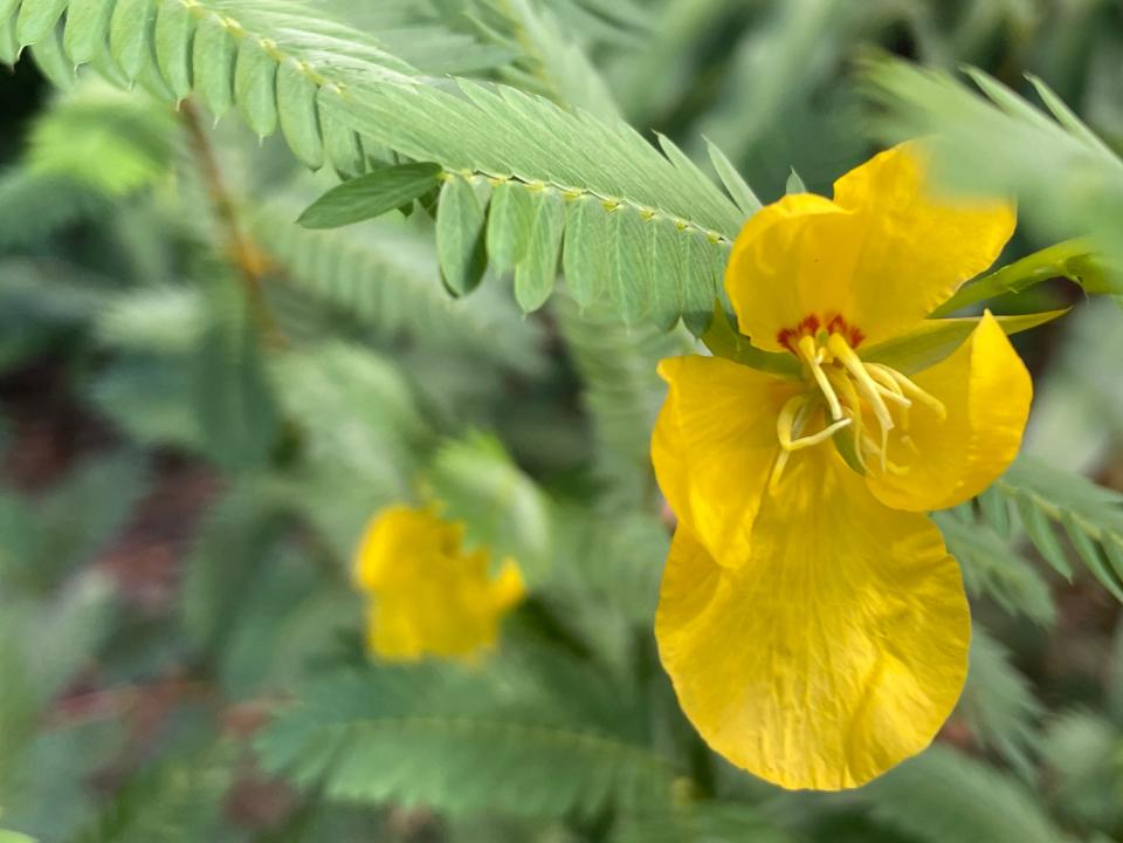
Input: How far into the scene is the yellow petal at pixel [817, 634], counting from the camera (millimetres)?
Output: 81 millimetres
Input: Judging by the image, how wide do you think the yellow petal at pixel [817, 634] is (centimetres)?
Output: 1.6 centimetres
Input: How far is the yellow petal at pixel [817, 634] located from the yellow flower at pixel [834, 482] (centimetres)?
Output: 0.9 centimetres
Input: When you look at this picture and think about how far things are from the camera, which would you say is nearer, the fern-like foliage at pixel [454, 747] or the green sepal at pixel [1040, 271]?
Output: the green sepal
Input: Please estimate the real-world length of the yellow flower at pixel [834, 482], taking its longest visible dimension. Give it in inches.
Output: 1.3 inches
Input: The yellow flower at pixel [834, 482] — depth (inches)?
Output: 3.3 inches
